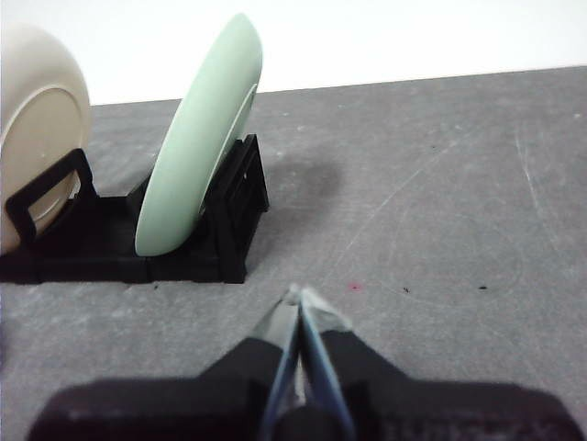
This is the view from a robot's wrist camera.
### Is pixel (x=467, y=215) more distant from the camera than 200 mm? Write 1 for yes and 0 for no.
1

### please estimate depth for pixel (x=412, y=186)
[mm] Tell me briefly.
421 mm, roughly.

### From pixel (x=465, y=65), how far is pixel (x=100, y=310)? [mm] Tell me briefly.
They're about 662 mm apart.

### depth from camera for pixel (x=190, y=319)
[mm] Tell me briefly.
It's 301 mm away.

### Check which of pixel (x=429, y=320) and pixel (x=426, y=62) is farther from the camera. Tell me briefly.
Probably pixel (x=426, y=62).

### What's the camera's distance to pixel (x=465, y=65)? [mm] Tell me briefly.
Close to 700 mm.

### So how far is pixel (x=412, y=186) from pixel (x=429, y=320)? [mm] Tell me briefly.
approx 179 mm

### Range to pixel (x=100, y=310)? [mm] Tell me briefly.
Its depth is about 319 mm.

